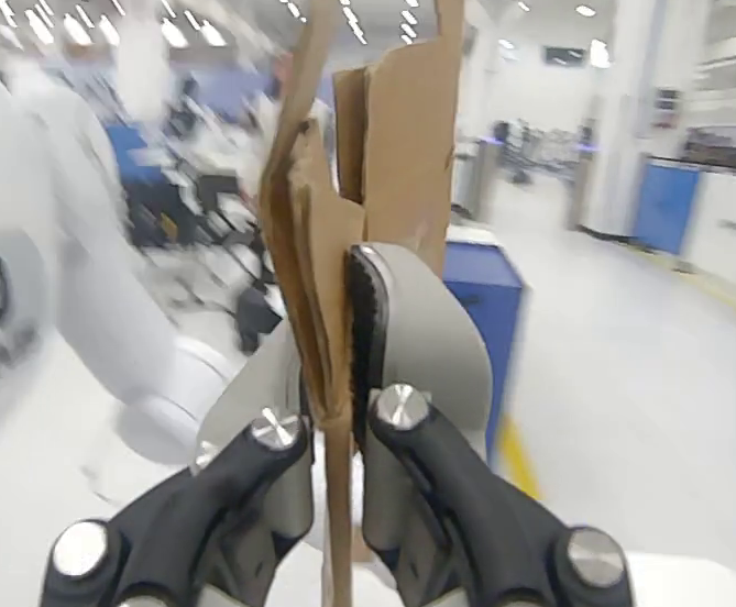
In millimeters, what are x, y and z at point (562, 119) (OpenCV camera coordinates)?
(2324, -2146, 6140)

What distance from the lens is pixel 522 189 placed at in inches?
249.63

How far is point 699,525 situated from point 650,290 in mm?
3329

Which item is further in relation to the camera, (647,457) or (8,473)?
(647,457)

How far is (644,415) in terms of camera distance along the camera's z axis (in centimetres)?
272.3

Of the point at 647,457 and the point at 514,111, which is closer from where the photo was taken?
the point at 647,457

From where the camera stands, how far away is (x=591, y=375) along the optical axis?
3095 millimetres

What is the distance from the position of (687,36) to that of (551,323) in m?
2.687

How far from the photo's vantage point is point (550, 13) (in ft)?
19.756

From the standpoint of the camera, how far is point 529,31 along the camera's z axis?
6.146 m

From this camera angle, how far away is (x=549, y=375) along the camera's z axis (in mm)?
3032

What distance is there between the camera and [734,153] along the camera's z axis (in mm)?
4919

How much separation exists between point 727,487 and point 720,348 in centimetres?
182.5

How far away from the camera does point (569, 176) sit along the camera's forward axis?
613.2 cm

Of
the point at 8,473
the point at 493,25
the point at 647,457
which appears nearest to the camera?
the point at 8,473

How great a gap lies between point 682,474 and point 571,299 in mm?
2272

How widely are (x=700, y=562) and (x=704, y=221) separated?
5083 mm

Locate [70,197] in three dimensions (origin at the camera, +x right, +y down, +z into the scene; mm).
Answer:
(-218, -80, 375)

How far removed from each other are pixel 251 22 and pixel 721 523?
20.812 ft

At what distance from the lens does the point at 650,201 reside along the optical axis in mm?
5550

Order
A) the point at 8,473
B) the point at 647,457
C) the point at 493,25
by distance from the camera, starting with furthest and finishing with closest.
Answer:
the point at 493,25 > the point at 647,457 > the point at 8,473

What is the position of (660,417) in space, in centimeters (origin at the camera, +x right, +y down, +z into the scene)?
(146.9, 55.5, 270.0)
